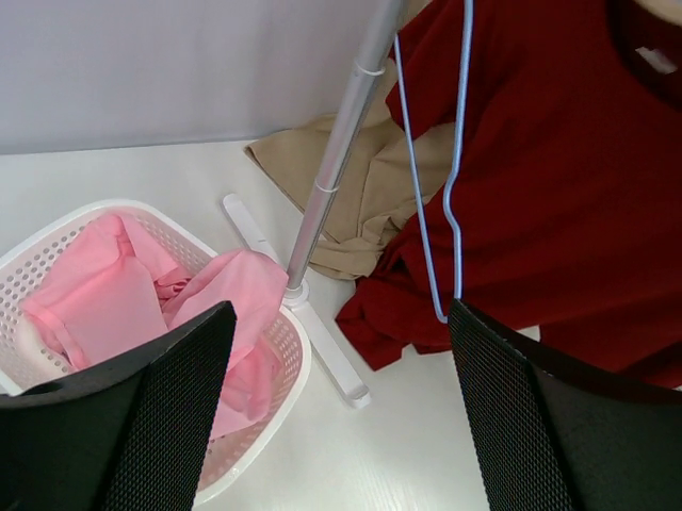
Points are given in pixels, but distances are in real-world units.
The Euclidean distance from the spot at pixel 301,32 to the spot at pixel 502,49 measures 31.8 cm.
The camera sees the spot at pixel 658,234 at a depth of 36.4 cm.
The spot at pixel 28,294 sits 49.8 cm from the camera.
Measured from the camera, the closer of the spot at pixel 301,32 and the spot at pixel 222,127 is the spot at pixel 301,32.
